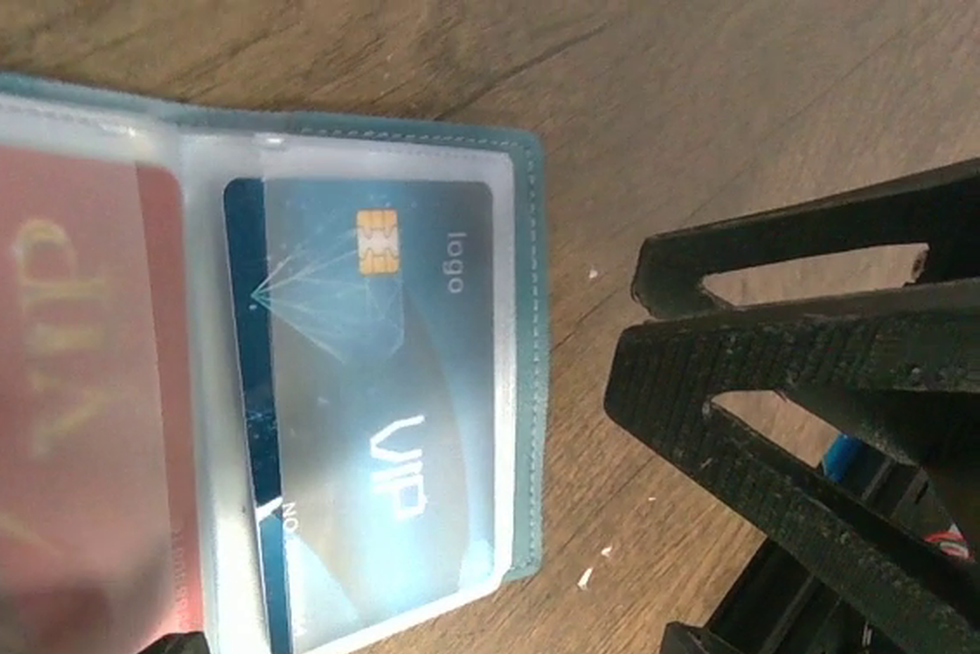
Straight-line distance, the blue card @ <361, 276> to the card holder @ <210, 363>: 3.0 cm.
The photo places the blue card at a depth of 11.9 cm.
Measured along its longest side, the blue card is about 8.4 cm.
